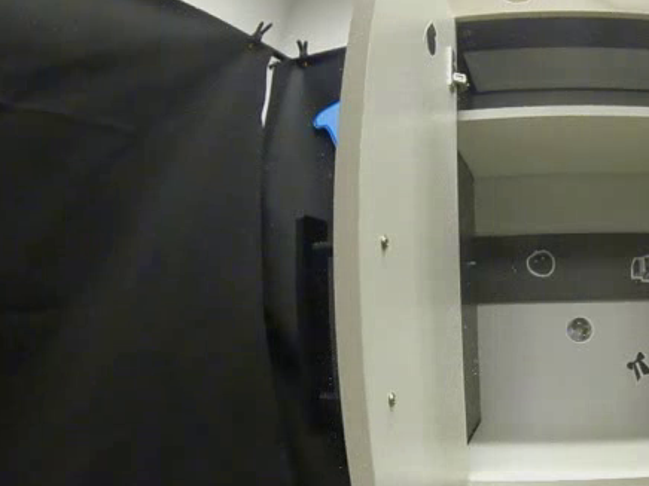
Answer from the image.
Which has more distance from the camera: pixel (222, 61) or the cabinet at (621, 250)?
Pixel (222, 61).

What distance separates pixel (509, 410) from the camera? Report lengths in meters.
0.628 meters.

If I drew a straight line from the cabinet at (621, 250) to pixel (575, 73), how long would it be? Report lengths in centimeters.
31.9 centimeters.

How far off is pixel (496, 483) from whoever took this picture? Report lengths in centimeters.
38.3 centimeters.

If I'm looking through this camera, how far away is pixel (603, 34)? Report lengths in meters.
0.478 meters.

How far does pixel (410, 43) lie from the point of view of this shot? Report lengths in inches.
13.1 inches.

